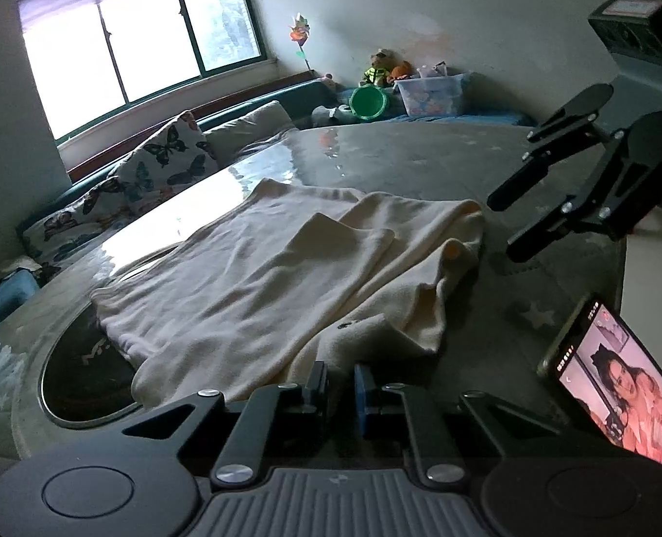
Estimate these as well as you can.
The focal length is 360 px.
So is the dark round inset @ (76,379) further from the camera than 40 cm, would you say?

no

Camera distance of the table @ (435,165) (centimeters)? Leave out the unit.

43.0

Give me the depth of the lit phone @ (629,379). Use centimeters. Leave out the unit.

12.8

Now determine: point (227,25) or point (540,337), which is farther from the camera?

point (227,25)

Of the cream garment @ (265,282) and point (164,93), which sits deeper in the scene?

point (164,93)

